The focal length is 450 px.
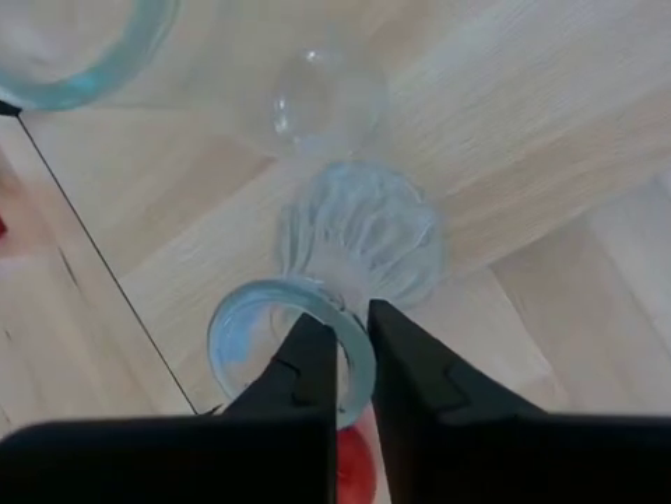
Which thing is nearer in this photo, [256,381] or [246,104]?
[256,381]

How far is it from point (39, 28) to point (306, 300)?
0.982ft

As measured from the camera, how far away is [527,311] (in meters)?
0.231

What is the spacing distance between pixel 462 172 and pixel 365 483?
16.7cm

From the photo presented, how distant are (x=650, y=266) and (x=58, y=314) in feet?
1.175

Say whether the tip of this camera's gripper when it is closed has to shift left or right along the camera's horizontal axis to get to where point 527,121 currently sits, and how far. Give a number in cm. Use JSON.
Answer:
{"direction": "right", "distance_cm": 7.1}

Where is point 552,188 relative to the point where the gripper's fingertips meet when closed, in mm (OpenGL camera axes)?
(81, 43, -71)

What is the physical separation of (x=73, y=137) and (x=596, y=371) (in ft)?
0.959

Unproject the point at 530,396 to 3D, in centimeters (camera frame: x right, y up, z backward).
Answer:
(9.8, -7.4, -23.8)

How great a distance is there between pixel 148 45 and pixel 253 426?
9.00 inches

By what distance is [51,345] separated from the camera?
0.319 metres

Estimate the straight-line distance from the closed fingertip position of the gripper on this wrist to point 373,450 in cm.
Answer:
17.7

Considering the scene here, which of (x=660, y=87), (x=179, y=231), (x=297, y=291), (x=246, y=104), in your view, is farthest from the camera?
(x=179, y=231)

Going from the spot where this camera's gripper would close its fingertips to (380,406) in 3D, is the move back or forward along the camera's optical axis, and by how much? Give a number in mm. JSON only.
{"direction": "back", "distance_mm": 24}

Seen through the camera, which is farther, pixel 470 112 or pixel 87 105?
pixel 87 105

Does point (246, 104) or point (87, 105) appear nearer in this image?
point (246, 104)

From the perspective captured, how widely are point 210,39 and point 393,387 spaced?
0.620ft

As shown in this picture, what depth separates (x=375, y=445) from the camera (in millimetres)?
260

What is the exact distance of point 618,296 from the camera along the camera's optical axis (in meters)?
0.220

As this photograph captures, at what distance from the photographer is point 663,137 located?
6.64 inches

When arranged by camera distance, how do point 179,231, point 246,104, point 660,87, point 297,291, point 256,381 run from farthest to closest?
point 179,231 > point 246,104 > point 660,87 > point 297,291 > point 256,381

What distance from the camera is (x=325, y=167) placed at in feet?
0.663

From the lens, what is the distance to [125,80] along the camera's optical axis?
221mm

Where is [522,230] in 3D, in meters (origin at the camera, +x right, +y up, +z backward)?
(0.073, 0.009, -0.186)

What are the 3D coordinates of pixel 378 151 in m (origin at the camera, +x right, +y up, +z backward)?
(0.018, 0.042, -0.195)

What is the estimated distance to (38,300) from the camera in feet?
1.034

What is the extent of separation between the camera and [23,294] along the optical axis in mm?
318
